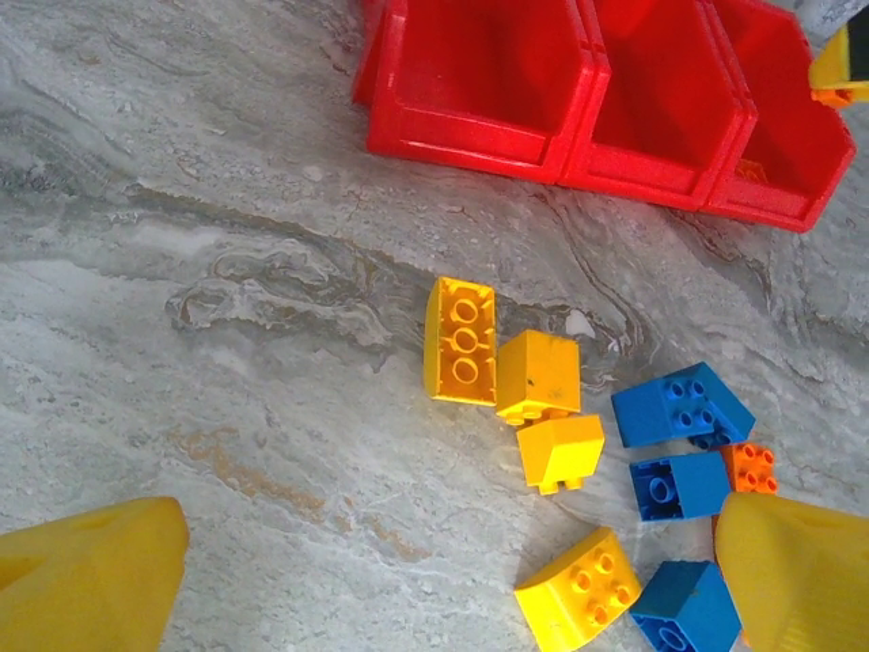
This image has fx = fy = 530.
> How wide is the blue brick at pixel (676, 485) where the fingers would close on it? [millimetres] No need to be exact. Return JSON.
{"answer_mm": 31}
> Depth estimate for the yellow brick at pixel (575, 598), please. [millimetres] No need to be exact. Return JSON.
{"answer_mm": 242}
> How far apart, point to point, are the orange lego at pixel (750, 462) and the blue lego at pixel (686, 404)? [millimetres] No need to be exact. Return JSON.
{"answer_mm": 69}
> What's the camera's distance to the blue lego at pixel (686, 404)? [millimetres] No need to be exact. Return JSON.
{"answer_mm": 290}
